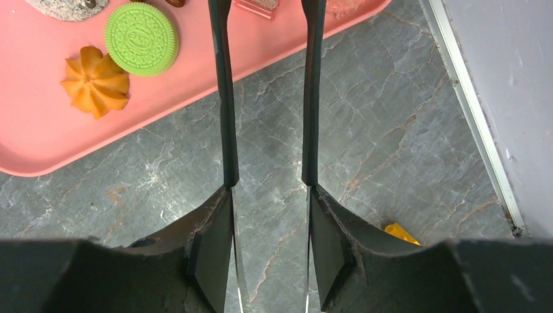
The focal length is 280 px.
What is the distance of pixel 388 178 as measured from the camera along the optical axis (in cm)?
22.4

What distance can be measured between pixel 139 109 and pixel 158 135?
21 millimetres

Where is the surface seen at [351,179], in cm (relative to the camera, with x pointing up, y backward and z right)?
(-1.7, -22.2, 6.0)

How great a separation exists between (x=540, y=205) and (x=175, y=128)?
1.085 ft

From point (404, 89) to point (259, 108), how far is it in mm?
108

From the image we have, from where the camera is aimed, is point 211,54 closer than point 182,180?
Yes

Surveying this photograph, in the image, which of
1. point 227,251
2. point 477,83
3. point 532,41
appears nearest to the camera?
point 227,251

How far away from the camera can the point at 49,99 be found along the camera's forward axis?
0.619ft

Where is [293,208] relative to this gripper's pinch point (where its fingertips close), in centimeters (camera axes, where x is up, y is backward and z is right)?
(-2.4, -7.4, 1.6)

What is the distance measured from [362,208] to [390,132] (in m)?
0.064

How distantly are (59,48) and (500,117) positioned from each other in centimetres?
34.3

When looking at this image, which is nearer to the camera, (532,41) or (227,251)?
(227,251)

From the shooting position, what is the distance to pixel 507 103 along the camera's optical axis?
0.228 m

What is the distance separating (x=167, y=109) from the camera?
18.4 centimetres

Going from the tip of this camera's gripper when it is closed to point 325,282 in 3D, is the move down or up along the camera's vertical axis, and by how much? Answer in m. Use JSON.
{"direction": "down", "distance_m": 0.029}

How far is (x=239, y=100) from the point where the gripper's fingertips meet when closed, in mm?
81

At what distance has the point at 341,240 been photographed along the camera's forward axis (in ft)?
0.261

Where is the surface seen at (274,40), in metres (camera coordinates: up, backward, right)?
(0.080, -0.191, 0.000)

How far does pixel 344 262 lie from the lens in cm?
7.5

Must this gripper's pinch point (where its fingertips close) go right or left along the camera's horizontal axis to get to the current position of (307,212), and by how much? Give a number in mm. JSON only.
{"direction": "right", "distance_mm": 27}

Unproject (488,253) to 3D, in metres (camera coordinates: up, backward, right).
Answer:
(-0.012, -0.034, 0.026)

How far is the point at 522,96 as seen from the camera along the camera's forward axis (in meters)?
0.212

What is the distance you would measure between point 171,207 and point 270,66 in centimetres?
12.9

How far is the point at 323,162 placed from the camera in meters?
0.217

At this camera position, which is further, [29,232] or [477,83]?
[477,83]

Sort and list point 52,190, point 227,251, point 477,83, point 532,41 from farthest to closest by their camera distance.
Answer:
point 477,83, point 52,190, point 532,41, point 227,251

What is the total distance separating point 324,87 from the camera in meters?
0.204
